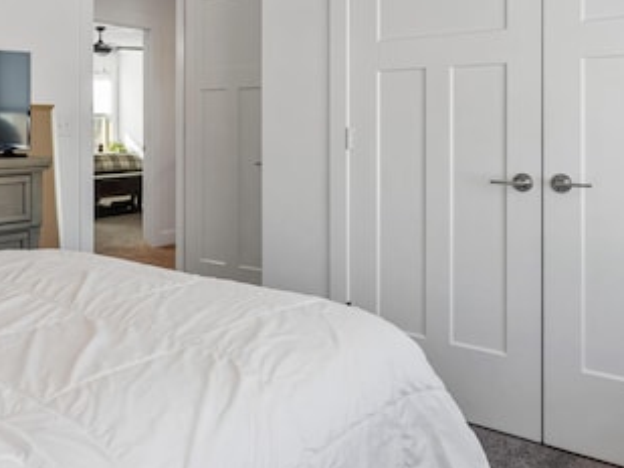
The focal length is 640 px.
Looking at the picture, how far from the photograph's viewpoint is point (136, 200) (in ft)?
27.1

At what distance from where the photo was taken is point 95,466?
2.69 feet

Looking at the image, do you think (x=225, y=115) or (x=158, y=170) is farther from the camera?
(x=158, y=170)

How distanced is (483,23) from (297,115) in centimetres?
95

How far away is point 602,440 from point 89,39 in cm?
317

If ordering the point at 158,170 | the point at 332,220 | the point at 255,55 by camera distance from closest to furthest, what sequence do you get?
the point at 332,220, the point at 255,55, the point at 158,170

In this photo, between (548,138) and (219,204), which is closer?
(548,138)

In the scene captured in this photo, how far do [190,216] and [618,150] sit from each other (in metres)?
2.79

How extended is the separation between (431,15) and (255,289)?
161cm

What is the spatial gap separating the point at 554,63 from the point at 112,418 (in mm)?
2121

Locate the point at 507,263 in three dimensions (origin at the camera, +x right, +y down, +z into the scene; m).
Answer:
(0.76, 0.10, 2.63)

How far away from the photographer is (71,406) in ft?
3.12

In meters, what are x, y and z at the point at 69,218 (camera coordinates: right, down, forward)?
(-1.42, -0.09, 3.65)

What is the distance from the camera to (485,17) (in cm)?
256

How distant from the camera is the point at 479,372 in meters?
2.75

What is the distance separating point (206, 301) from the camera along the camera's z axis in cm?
148

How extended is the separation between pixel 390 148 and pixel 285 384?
1.88 m

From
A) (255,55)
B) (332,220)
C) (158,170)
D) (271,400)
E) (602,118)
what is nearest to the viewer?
(271,400)

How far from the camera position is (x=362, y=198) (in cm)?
294

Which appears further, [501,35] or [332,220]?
[332,220]

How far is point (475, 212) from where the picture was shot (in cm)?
269

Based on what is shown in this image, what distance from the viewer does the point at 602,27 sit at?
2.33 meters

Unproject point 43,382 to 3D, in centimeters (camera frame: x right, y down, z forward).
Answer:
(-43, 24, 102)
